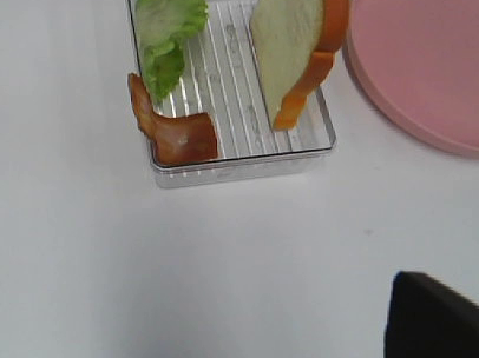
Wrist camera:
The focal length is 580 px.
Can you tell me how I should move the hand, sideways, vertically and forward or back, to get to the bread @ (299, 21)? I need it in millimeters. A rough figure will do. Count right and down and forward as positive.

88, -22, 306

